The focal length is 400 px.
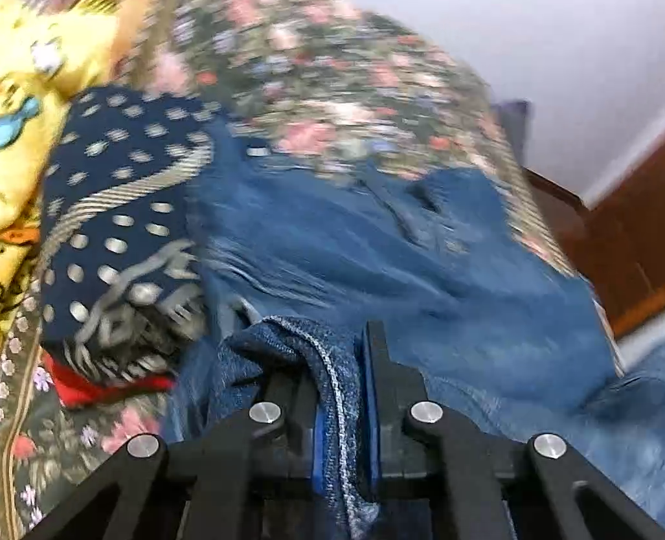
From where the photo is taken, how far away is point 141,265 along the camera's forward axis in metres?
0.17

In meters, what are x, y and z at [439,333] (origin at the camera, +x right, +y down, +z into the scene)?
(0.078, 0.047, 0.282)

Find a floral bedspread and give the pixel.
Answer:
(320, 77)

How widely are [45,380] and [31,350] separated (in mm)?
25

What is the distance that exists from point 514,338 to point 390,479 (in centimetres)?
30.0

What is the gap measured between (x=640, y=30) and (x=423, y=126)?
1614 millimetres

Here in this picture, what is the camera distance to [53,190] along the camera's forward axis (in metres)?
0.18

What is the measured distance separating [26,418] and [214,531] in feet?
0.83

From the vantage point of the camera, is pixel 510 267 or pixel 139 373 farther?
pixel 510 267

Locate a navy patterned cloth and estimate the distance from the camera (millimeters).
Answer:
(120, 232), 173 millimeters

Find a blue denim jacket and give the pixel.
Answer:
[411, 258]

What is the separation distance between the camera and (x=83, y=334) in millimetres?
160

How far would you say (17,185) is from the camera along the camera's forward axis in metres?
0.23

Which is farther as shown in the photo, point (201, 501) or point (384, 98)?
point (384, 98)

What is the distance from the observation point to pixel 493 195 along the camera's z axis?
41.5cm

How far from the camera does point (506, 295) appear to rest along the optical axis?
13.76 inches

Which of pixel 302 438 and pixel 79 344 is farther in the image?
pixel 79 344

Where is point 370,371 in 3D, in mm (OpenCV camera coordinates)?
(9, 25, 93)

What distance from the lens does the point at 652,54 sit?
1203 mm

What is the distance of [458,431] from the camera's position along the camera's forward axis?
0.07 metres
